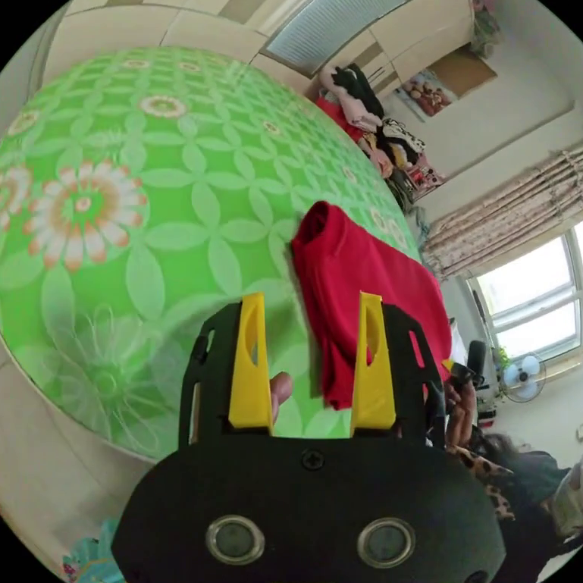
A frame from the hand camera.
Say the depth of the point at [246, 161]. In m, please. Looks like 0.343 m.
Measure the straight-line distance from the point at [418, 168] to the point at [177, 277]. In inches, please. Approximately 115.3 in.
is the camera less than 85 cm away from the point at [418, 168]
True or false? False.
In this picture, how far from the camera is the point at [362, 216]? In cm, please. 58.0 cm.
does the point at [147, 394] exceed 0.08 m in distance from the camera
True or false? True.
